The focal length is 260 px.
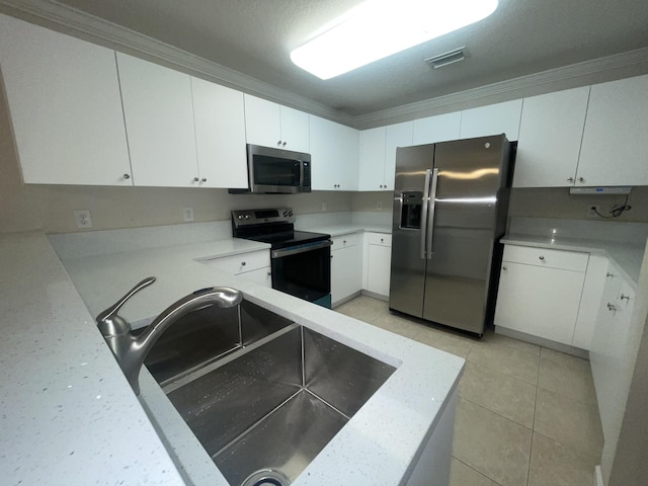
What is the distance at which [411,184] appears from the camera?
2482 millimetres

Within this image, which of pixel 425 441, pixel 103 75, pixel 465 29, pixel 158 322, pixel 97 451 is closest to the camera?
pixel 97 451

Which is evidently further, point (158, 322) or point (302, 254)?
point (302, 254)

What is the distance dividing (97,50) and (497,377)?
325 centimetres

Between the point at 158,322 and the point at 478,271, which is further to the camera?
the point at 478,271

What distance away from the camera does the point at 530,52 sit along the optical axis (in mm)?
2006

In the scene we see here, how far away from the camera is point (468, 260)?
2252 mm

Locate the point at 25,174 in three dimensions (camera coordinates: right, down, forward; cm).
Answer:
(-148, -34, 127)

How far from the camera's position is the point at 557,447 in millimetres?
1352

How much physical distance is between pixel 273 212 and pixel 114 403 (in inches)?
96.3

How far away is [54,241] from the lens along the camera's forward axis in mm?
1559

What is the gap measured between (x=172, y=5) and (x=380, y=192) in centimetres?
273

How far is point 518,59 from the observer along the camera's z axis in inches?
82.9

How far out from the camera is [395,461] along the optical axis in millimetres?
394

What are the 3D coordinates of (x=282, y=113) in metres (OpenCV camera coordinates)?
(-0.38, -1.19, 2.36)

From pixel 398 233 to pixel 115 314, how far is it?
2424 mm

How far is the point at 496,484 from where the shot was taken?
46.7 inches

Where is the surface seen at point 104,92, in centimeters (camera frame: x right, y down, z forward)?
(-123, -84, 144)

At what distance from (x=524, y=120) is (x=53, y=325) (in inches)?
122

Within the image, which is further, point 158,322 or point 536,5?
point 536,5

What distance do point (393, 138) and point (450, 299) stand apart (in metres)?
1.87

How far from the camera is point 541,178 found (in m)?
2.21

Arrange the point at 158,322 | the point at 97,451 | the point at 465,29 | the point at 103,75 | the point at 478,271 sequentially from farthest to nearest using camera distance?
the point at 478,271
the point at 465,29
the point at 103,75
the point at 158,322
the point at 97,451
